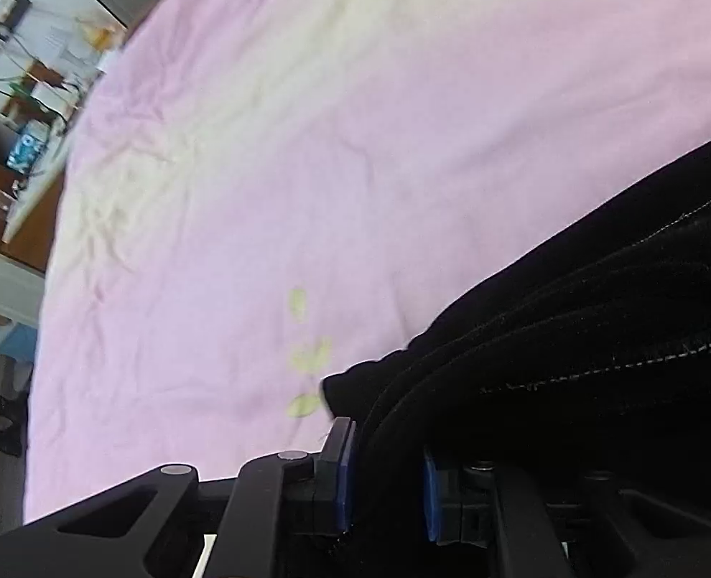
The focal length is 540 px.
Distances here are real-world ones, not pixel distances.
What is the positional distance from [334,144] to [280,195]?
0.054 m

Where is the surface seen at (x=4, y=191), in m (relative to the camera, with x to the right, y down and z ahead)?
(-1.140, -0.320, 1.441)

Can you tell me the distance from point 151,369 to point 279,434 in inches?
6.52

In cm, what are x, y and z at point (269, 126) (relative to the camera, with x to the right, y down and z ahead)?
(-7.3, -13.6, 43.3)

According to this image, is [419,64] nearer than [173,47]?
Yes

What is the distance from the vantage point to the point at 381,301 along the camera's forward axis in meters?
0.287

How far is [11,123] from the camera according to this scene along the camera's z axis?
4.811 feet

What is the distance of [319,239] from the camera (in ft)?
1.111

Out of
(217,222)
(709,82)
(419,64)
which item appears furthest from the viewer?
(217,222)

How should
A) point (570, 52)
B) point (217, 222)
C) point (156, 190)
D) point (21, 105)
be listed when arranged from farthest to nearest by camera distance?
point (21, 105) > point (156, 190) > point (217, 222) > point (570, 52)

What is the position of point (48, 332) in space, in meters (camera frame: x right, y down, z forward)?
(-0.384, 0.051, 0.586)

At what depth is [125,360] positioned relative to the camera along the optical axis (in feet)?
1.454

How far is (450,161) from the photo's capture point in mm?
296

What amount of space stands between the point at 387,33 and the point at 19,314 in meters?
1.817

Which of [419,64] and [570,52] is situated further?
[419,64]

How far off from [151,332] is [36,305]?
1.510 meters

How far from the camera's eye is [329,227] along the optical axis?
336mm

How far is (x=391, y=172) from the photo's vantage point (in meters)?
0.322

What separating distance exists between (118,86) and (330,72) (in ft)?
1.513

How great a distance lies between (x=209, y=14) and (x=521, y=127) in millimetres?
515

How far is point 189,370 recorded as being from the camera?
1.229ft

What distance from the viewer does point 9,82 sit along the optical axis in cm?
134.1

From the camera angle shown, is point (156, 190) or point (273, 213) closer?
point (273, 213)
